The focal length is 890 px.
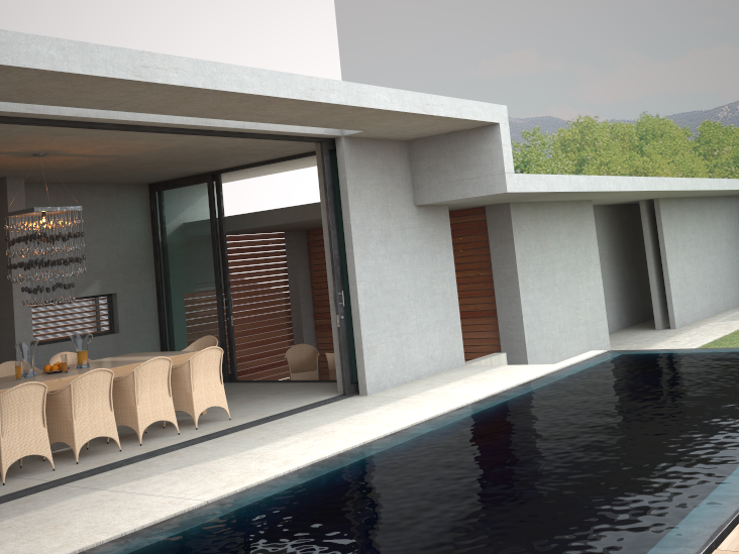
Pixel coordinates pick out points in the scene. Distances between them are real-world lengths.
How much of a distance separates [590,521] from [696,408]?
3.35 meters

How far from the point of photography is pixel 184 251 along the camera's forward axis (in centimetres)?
1448

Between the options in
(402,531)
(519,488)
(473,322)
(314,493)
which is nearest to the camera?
(402,531)

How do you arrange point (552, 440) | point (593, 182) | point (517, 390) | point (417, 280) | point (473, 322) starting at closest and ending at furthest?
point (552, 440) < point (517, 390) < point (417, 280) < point (593, 182) < point (473, 322)

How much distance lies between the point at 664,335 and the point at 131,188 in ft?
37.6

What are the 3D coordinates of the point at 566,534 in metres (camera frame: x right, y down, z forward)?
(1.15, 1.48, 5.37)

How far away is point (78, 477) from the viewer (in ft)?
27.6

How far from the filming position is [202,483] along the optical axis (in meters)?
7.70

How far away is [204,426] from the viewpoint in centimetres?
1034

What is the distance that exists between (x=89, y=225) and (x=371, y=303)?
16.7 feet

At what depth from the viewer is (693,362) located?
11.1 m

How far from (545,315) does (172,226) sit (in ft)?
21.0

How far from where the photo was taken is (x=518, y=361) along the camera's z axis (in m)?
14.8

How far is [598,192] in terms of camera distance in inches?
556

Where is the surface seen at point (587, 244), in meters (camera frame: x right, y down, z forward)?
(4.13, -0.61, 16.82)

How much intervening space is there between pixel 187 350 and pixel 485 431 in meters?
5.14

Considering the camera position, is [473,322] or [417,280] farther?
[473,322]

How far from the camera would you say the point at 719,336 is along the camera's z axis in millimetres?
17985

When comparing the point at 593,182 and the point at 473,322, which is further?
the point at 473,322

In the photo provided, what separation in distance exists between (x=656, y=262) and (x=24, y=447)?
15.6 m

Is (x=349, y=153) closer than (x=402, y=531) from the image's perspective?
No

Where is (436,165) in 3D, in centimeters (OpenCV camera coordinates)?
(92, -152, 1215)

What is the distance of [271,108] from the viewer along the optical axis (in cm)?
881
